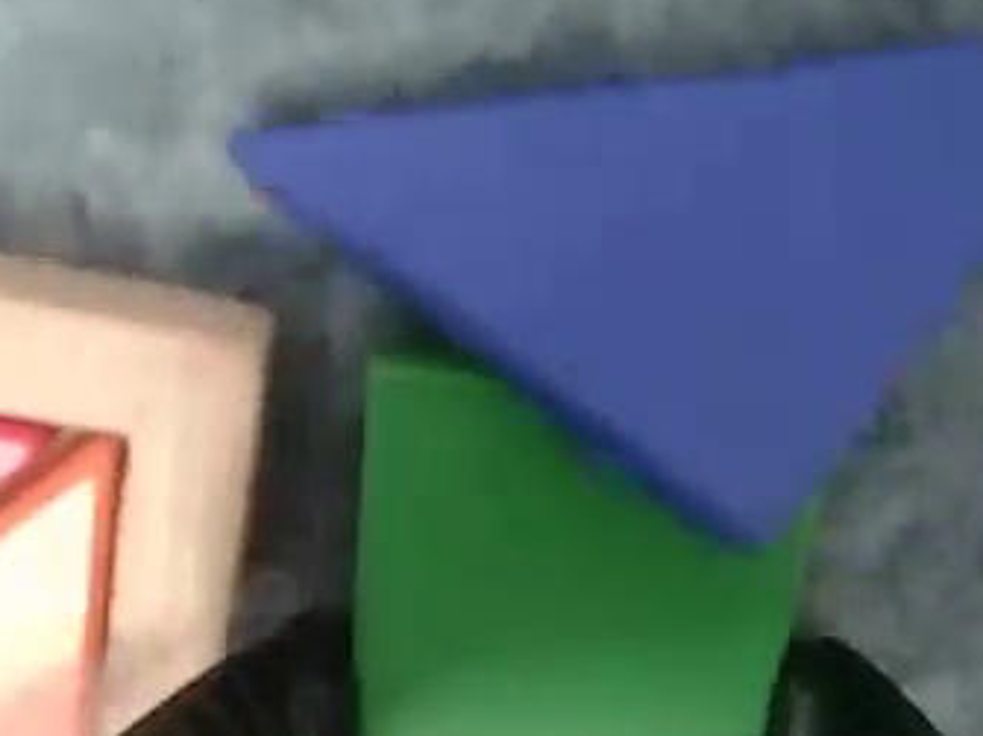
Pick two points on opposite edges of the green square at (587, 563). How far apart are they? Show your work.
Actual size ≈ 3.5 cm
Opposite edges: (358, 552), (798, 574)
Size in pixels = √((798 − 358)² + (574 − 552)²) = 441 px
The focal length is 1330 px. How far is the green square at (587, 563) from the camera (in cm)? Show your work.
Distance from the camera = focal length × actual size ÷ size in pixels = 1330 × 3.5 ÷ 441 = 10.6 cm
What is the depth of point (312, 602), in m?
0.122
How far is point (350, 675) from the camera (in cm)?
11.3
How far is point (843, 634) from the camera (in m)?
0.119
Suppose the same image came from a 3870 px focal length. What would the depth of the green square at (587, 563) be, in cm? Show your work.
Distance from the camera = focal length × actual size ÷ size in pixels = 3870 × 3.5 ÷ 441 = 30.7 cm
